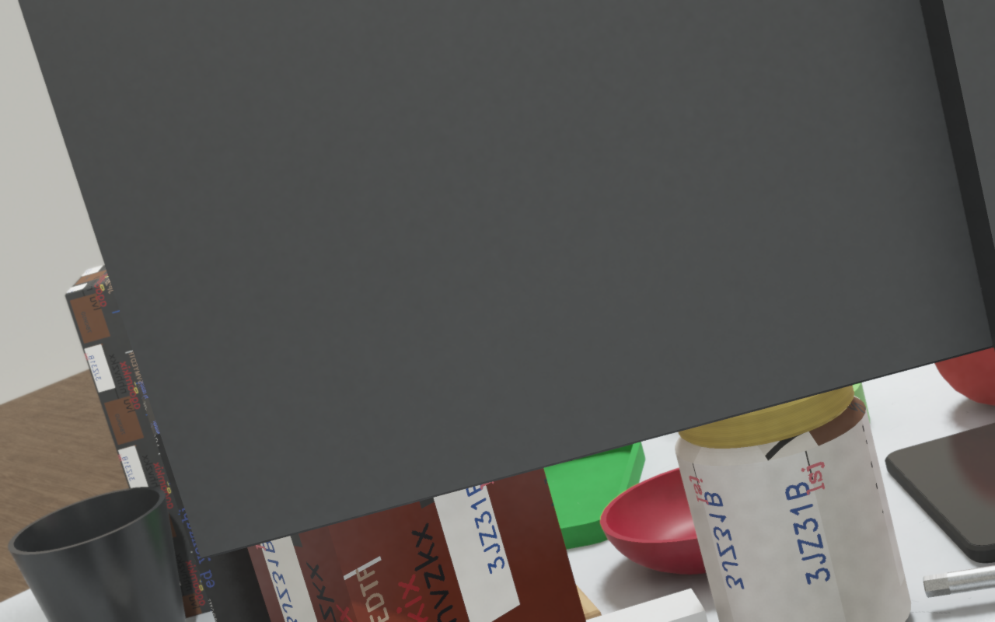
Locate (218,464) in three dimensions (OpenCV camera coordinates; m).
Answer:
(-0.088, 0.048, 0.544)

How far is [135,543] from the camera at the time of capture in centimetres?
85.1

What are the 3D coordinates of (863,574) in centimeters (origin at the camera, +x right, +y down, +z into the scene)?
(14.3, 10.3, 67.6)

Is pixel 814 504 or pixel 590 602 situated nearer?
pixel 814 504

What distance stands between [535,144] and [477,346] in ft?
0.215

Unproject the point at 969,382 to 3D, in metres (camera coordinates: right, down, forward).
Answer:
(0.244, 0.037, 0.893)

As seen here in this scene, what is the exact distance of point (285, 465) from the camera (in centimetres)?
54.5

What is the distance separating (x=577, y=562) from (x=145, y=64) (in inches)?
16.82

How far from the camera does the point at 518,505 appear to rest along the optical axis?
63.5 cm

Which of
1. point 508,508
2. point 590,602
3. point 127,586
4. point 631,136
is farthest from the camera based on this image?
point 127,586

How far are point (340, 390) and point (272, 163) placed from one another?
0.243 ft

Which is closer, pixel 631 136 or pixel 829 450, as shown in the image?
pixel 631 136

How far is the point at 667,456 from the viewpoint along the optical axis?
98.5 centimetres

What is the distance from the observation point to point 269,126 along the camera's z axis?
522 mm

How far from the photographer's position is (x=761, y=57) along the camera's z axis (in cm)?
52.1

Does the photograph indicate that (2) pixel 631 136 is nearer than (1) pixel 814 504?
Yes

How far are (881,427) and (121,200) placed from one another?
20.91 inches

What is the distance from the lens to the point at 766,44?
20.50 inches

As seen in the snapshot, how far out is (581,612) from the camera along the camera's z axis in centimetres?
65.4

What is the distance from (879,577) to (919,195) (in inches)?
8.10

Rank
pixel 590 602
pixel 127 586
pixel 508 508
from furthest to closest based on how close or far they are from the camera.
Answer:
pixel 127 586, pixel 590 602, pixel 508 508

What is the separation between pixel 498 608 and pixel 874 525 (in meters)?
0.158

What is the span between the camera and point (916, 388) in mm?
982
